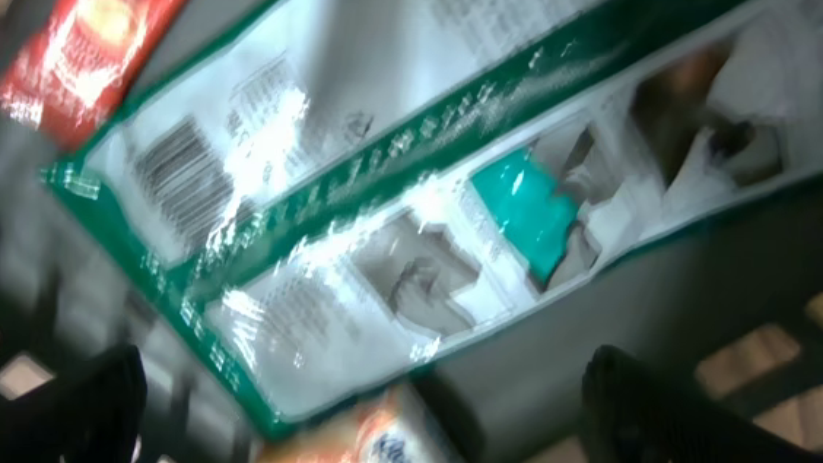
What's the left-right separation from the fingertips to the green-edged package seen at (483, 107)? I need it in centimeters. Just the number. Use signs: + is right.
3.7
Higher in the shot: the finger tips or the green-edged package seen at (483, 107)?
The green-edged package seen at (483, 107).
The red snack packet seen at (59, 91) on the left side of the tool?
Yes.
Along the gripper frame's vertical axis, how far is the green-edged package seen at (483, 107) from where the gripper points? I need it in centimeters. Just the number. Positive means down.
-3.6
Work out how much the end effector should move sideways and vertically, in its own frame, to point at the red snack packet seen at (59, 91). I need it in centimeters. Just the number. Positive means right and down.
(-9.7, -3.8)
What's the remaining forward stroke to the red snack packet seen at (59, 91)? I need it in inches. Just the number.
3.2
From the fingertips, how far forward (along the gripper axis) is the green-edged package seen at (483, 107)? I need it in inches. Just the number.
2.6
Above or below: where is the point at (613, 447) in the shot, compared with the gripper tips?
Below.
